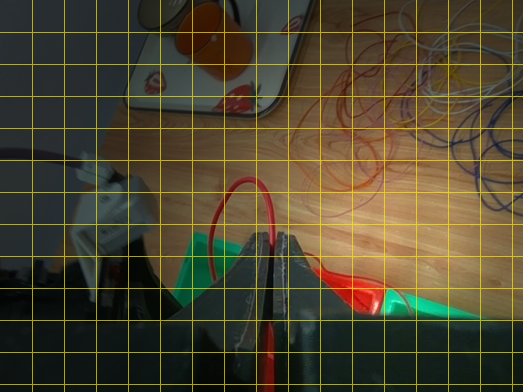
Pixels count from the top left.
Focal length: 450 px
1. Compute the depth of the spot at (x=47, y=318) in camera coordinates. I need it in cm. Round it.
Approximately 28 centimetres.
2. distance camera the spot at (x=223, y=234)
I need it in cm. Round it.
Approximately 61 centimetres.
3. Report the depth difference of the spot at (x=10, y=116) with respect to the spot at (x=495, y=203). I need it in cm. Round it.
Approximately 32 centimetres.
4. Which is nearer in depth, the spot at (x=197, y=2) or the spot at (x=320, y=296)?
The spot at (x=320, y=296).
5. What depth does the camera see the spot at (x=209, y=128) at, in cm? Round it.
Approximately 69 centimetres.
